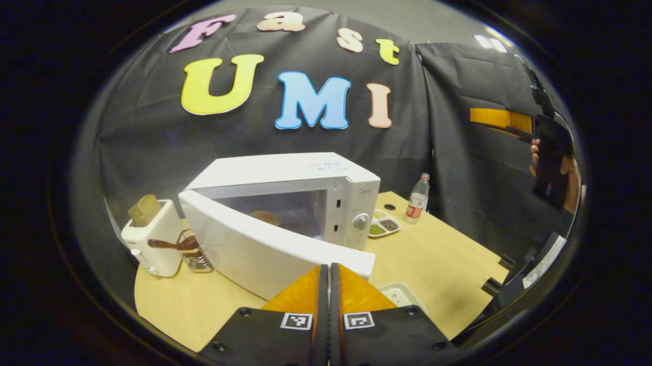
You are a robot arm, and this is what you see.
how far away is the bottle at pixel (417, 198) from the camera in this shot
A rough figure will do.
Approx. 60 cm

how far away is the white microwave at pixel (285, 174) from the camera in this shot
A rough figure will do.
Approx. 38 cm

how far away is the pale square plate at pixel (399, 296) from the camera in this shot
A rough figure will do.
Approx. 31 cm

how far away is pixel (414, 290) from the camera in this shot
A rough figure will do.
Approx. 33 cm

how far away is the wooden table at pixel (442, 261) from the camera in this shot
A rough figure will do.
Approx. 42 cm

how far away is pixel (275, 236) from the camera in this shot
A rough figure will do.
Approx. 17 cm

